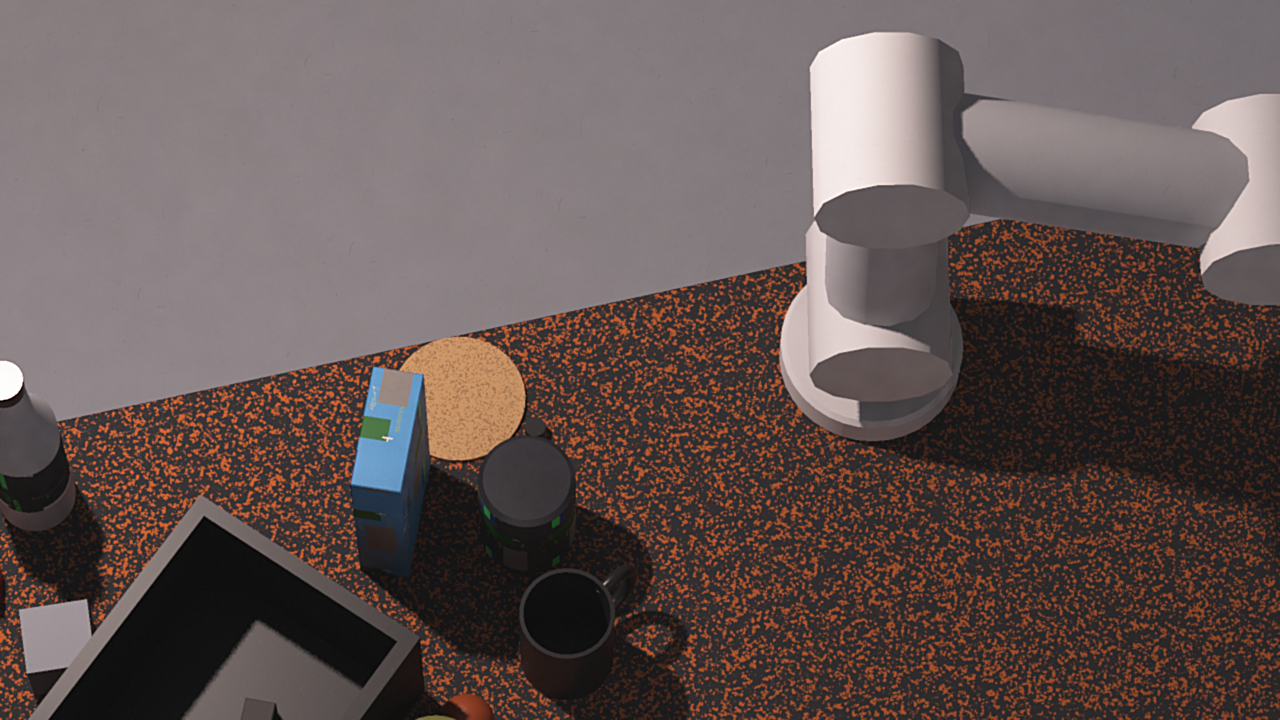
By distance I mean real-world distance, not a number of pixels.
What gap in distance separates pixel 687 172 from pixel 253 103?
1.491 feet

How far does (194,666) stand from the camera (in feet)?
10.933

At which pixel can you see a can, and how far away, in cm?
(527, 504), 327.4 cm

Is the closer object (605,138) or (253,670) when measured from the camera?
(253,670)

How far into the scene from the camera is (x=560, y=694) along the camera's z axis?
3.319 meters

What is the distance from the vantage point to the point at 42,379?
172.94 inches

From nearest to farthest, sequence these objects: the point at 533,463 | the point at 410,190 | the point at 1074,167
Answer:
1. the point at 1074,167
2. the point at 533,463
3. the point at 410,190

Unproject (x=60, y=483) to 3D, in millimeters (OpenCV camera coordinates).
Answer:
(-440, 94, 3323)

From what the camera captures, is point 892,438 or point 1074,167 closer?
point 1074,167

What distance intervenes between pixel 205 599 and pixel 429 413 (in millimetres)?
229

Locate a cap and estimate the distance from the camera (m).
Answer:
(535, 427), 3.404 m

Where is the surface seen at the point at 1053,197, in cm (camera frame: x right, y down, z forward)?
(29.0, -11.4, 307.1)

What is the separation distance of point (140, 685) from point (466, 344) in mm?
373

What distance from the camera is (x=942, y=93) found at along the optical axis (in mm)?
3050

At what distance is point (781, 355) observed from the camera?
11.212 feet

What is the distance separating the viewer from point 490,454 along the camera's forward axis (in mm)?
3290

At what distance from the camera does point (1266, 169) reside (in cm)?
309.0

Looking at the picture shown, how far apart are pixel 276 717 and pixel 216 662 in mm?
65

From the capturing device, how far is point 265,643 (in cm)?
334.1
